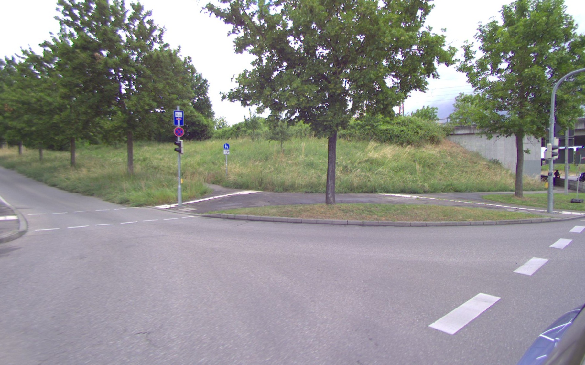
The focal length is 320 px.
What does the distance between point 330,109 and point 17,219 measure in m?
10.8

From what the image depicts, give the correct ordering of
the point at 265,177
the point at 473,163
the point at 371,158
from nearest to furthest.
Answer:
1. the point at 265,177
2. the point at 371,158
3. the point at 473,163

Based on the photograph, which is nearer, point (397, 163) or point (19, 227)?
point (19, 227)

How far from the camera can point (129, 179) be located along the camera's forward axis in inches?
798

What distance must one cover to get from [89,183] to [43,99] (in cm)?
997

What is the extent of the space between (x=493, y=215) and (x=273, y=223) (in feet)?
24.9

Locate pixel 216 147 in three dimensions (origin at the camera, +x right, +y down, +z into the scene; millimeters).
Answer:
(-8570, -3748, 35958)

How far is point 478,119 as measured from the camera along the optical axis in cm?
1782

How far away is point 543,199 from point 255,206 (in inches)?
607

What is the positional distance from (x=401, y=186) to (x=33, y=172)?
3067 cm

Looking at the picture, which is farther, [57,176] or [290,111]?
[57,176]

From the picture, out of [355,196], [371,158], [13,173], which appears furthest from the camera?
[13,173]

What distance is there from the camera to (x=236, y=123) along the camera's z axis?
47028 mm

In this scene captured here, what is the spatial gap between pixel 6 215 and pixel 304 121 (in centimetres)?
1097

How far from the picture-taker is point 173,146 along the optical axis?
141 feet

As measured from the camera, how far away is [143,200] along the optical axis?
49.4 ft

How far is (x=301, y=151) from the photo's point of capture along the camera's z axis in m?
27.8

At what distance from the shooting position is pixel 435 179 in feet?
69.2

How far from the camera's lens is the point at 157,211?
1323 cm

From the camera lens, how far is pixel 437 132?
32.0 meters

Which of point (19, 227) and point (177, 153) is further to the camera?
point (177, 153)

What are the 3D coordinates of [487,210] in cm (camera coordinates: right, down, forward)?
(723, 100, 1194)

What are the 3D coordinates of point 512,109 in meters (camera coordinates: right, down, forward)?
(10.79, -3.47, 15.72)
